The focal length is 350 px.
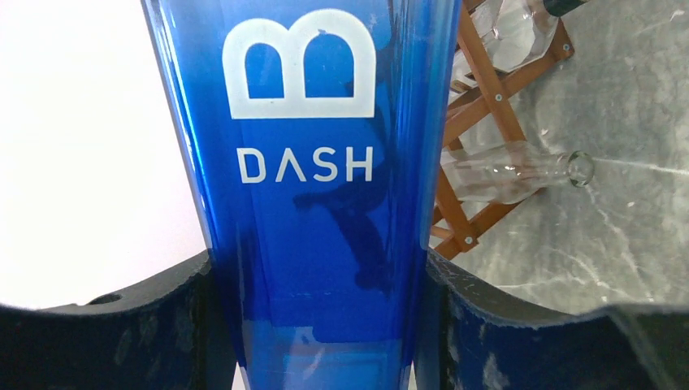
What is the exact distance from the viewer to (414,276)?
10.2 cm

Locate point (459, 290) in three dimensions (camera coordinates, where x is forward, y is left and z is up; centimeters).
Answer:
(8.4, -2.8, -2.2)

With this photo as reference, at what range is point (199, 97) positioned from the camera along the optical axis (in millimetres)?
79

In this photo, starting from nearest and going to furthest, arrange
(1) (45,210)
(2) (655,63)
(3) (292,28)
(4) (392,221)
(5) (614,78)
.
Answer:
(3) (292,28) → (4) (392,221) → (2) (655,63) → (5) (614,78) → (1) (45,210)

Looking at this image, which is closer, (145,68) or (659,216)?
(659,216)

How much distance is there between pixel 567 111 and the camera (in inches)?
15.06

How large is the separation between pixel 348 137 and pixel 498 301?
0.050m

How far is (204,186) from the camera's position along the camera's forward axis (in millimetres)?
89

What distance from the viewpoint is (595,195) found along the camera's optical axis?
33.0 centimetres

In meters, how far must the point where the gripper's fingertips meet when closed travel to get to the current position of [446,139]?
0.262

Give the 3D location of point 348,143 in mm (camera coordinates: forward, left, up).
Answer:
(86, -1, 13)

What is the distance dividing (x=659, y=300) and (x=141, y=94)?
659 mm

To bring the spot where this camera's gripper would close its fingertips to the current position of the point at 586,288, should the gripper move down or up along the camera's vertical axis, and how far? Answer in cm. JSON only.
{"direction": "down", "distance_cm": 6.7}

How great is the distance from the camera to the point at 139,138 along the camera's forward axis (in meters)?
0.535

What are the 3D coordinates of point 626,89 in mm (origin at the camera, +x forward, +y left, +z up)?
(322, -262, 100)

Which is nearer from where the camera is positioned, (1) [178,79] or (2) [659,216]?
(1) [178,79]

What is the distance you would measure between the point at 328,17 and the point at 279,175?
3.8 cm

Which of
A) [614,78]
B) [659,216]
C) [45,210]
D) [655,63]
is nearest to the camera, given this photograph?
[659,216]

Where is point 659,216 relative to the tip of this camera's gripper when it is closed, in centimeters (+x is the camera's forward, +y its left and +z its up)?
(12.5, -25.6, 0.2)

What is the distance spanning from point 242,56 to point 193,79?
1.2 cm

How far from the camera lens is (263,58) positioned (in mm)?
77

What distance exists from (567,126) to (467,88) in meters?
0.138

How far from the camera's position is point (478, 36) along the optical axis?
364 mm

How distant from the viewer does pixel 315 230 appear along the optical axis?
95 mm

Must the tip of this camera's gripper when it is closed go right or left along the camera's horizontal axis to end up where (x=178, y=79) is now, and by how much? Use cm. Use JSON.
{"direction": "left", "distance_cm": 3.1}

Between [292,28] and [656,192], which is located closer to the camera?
[292,28]

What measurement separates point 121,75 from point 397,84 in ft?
1.924
